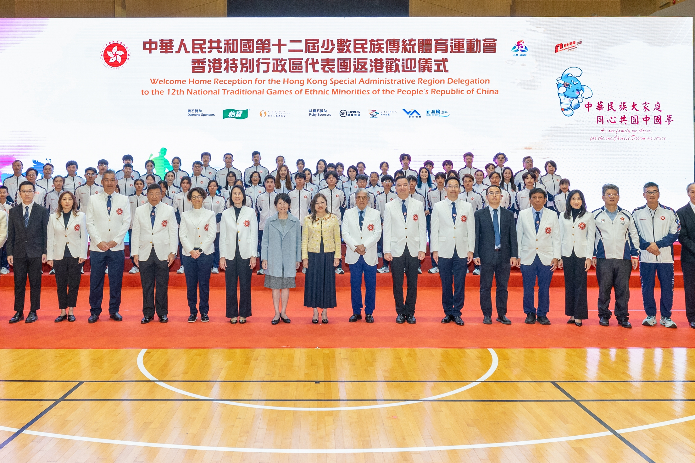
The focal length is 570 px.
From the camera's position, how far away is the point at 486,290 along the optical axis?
581 cm

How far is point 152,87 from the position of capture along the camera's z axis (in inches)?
376

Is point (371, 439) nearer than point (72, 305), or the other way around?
point (371, 439)

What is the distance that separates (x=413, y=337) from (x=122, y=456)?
2905 mm

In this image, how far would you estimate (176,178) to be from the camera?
348 inches

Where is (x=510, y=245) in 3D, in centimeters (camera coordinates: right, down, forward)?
(169, 14, 588)

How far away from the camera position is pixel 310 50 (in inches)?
377

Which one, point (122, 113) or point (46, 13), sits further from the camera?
point (46, 13)

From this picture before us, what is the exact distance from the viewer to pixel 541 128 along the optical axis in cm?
959

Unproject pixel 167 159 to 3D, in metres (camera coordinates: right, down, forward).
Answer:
(-3.04, -1.22, 9.59)

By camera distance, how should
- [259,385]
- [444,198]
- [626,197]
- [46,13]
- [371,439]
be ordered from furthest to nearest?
[46,13] > [626,197] > [444,198] > [259,385] > [371,439]

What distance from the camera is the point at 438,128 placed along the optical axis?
31.5ft

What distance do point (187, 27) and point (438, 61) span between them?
14.2 feet

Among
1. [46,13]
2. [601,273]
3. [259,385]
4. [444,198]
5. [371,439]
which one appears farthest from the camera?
[46,13]

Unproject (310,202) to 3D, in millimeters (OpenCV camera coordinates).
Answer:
(-403, -316, 6220)

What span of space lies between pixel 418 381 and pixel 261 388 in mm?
1053

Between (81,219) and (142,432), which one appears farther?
(81,219)

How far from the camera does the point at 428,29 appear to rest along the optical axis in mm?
9553

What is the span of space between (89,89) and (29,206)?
436 cm

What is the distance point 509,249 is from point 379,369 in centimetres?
235

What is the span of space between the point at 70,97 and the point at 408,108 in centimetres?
572

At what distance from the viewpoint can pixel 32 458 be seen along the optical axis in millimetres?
2769

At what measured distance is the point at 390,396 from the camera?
3.61 m
